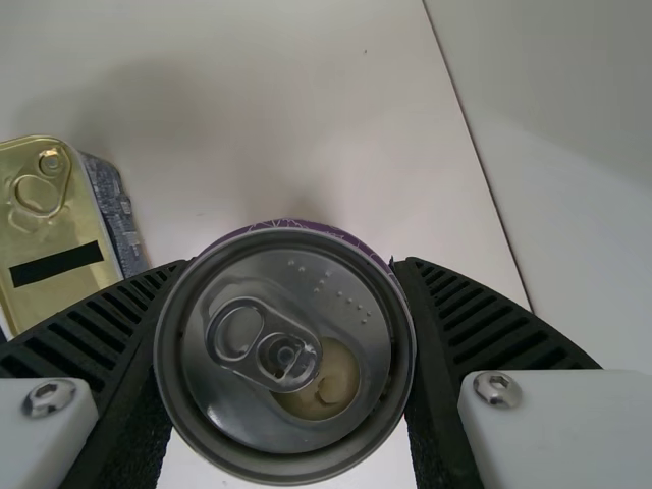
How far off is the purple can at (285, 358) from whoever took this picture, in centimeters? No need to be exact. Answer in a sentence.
Along the camera's viewing axis, the purple can at (285, 358) is 8 cm out.
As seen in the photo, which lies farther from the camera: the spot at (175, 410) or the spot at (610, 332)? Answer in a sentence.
Out of the spot at (175, 410) and the spot at (610, 332), the one further from the camera is the spot at (610, 332).
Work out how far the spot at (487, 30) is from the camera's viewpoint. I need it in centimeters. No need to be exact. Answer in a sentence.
The spot at (487, 30) appears at a camera distance of 19 cm.
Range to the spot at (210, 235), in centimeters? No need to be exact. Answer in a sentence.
The spot at (210, 235) appears at a camera distance of 24 cm.
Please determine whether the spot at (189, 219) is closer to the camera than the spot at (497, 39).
No
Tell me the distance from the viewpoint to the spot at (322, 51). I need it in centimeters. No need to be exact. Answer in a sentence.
The camera is separated from the spot at (322, 51) by 23 cm.
